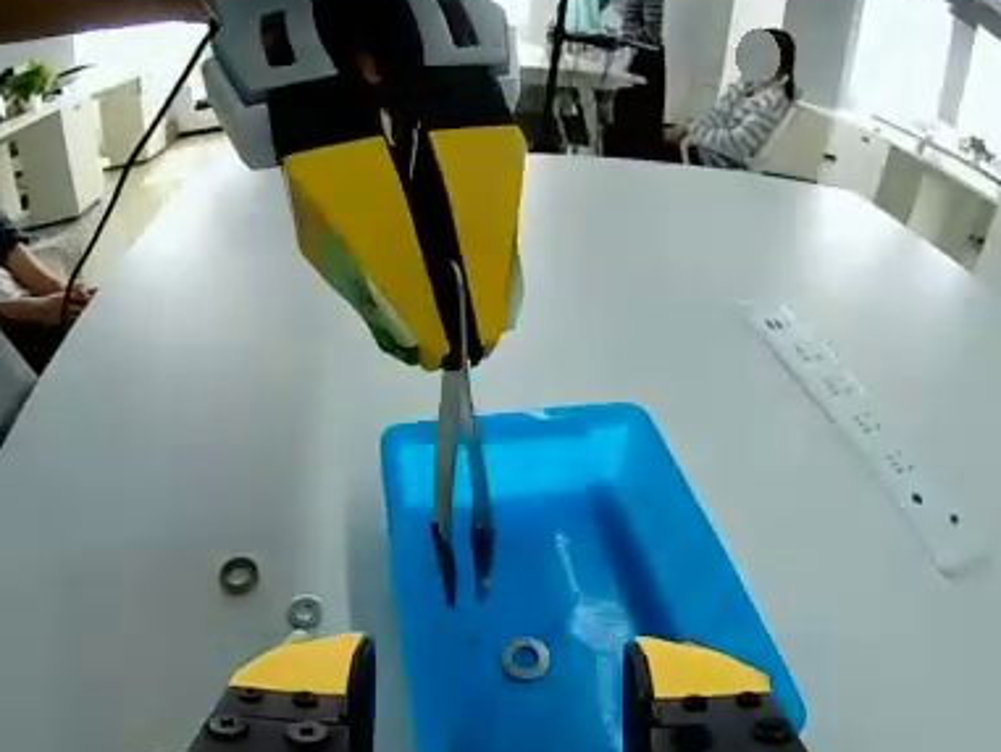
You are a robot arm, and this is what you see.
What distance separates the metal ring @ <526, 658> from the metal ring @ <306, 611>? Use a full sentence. In the real scene, the metal ring @ <526, 658> and the metal ring @ <306, 611> are separated by 95 millimetres, point to point.
